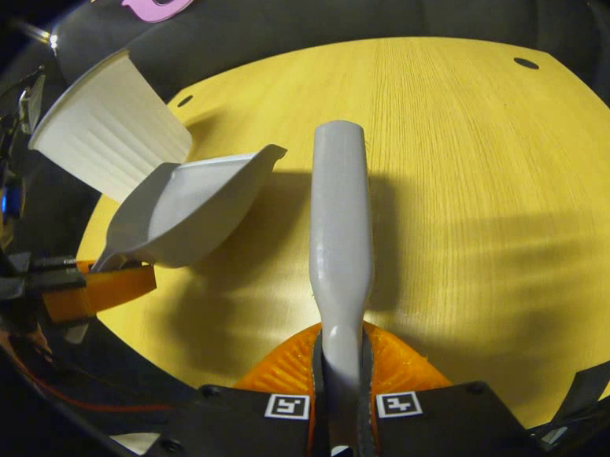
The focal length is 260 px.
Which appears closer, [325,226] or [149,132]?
[325,226]

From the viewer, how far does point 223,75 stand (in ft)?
1.66

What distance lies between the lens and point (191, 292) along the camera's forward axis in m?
0.23

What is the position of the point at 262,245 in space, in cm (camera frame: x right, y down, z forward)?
(-3.8, 1.7, 22.7)

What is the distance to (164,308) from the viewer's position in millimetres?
237

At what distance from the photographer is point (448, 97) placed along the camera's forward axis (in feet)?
0.80

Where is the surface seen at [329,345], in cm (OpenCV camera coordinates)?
(1.0, 5.8, 10.4)

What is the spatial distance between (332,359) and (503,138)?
274 millimetres

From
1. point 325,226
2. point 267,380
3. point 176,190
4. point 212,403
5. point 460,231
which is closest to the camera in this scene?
point 212,403

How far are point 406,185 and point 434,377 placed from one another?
0.579 ft

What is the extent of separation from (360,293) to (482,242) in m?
0.13

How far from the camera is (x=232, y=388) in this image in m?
0.07

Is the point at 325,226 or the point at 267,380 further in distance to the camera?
the point at 325,226

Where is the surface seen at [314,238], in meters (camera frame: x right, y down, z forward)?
(0.004, 0.005, 0.121)

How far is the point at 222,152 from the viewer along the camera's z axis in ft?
1.06

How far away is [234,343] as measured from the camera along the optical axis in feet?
0.64

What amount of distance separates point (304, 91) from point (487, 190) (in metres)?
0.29

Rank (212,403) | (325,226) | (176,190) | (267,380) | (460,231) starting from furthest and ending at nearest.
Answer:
(176,190) → (460,231) → (325,226) → (267,380) → (212,403)

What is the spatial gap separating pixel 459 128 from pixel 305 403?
0.29 meters

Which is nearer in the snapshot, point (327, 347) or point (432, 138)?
point (327, 347)

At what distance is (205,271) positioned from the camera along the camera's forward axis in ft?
0.78

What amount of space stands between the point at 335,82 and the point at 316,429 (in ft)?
1.35

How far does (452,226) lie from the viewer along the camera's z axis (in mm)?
179
